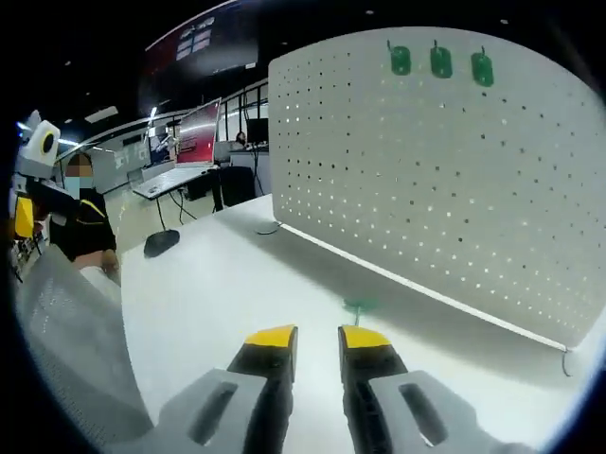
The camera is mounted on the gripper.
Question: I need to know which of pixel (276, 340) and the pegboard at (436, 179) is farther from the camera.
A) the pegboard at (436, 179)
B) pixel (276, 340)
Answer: A

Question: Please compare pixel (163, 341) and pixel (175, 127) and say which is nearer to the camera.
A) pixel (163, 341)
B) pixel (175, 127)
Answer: A

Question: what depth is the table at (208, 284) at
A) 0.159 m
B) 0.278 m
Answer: B

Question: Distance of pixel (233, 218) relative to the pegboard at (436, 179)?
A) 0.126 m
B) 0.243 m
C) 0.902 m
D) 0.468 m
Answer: D

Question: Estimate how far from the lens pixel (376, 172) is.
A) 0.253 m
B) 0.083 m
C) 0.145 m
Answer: A

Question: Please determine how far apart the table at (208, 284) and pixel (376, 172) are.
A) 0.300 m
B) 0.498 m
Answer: A

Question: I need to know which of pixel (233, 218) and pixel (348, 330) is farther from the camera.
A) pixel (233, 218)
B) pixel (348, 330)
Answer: A

